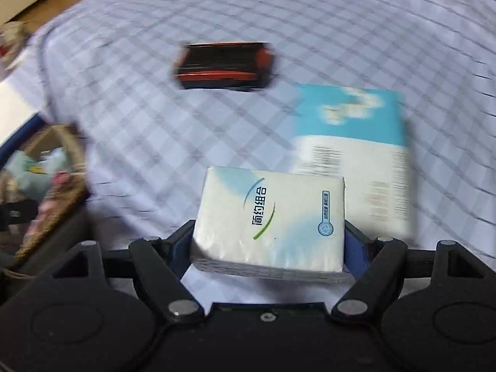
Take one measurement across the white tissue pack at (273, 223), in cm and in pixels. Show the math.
Physical span ~ 4.8 cm
Edges: (268, 277), (278, 172)
Apparent span = sqrt((278 - 268)**2 + (277 - 172)**2) = 105 px
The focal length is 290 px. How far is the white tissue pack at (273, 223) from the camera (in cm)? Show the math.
Distance from the camera = focal length * physical span / apparent span = 290 * 4.8 / 105 = 13.3 cm
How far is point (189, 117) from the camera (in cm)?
33.8
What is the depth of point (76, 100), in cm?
39.6
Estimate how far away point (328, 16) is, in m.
0.429
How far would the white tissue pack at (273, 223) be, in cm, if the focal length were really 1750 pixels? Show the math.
Distance from the camera = focal length * physical span / apparent span = 1750 * 4.8 / 105 = 80.0 cm
